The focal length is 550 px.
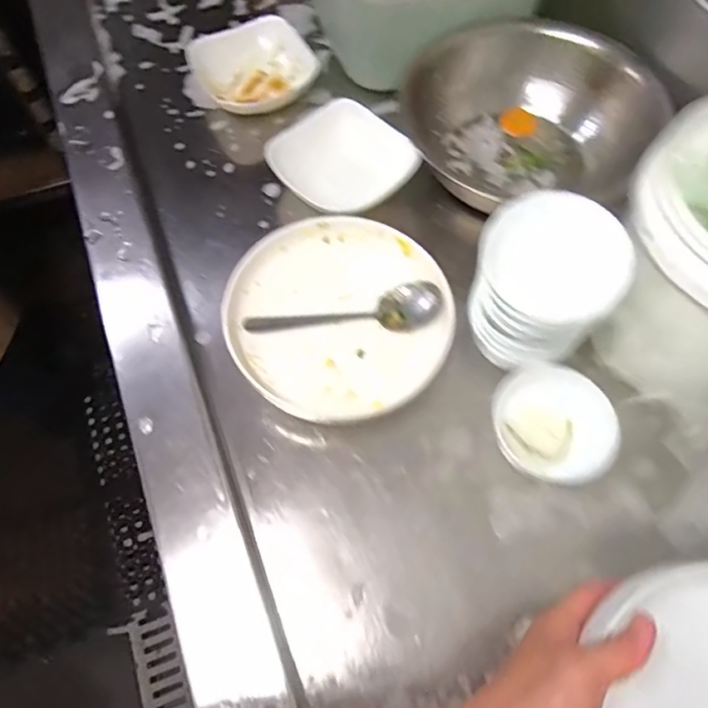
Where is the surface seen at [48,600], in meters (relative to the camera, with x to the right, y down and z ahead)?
(-0.667, 0.538, 1.205)

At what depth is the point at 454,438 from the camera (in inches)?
21.35

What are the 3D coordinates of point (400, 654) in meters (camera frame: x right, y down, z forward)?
(0.039, 0.248, 0.456)

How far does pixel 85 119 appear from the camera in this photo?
28.01 inches

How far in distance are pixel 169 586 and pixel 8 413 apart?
1234mm

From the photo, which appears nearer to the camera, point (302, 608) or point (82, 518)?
point (302, 608)

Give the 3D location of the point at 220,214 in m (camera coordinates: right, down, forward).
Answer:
(-0.162, -0.169, 0.671)

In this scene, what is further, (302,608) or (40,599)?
(40,599)

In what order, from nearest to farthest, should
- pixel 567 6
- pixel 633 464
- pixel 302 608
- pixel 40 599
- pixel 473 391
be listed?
pixel 302 608, pixel 633 464, pixel 473 391, pixel 567 6, pixel 40 599

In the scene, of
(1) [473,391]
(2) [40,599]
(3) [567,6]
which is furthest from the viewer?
(2) [40,599]

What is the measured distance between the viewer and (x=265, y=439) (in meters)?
0.534

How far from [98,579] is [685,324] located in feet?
4.216

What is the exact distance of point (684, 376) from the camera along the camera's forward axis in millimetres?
527

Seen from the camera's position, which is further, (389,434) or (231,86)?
(231,86)

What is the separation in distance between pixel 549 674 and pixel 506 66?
654 mm

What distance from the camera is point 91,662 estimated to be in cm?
124.6

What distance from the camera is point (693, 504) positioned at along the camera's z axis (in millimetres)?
512

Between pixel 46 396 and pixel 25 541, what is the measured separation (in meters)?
0.367

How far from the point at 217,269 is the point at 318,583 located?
0.363 meters

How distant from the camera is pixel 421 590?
476 millimetres

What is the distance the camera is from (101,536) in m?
1.287

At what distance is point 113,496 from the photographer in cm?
133.3

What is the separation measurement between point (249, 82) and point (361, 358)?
442 millimetres
